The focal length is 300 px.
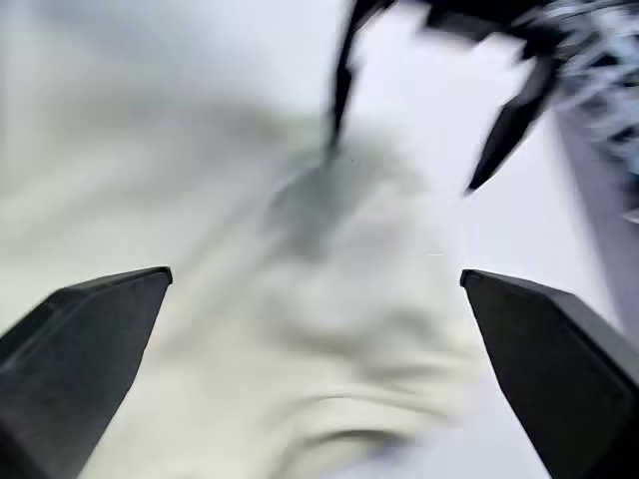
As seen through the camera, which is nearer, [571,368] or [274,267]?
[571,368]

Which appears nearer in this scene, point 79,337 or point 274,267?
point 79,337

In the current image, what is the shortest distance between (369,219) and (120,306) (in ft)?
0.593

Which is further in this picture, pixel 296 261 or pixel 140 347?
pixel 296 261

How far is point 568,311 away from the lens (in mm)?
59

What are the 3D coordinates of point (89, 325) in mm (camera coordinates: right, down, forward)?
(-48, 14, 62)

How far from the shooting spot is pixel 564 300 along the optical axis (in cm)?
6.2

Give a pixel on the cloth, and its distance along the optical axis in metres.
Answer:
(299, 379), 0.158 metres

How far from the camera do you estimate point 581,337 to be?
0.055 meters

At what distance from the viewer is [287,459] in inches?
5.57

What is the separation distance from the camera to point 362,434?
0.161 metres

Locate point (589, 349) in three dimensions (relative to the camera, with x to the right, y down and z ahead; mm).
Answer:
(47, 16, 53)

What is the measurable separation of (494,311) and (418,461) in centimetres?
13.4

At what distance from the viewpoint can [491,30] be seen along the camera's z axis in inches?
6.40

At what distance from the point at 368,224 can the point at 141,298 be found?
16.9 centimetres

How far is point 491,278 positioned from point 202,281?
131mm

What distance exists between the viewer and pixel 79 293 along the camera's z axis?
6.2cm

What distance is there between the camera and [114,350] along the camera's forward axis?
0.236 ft
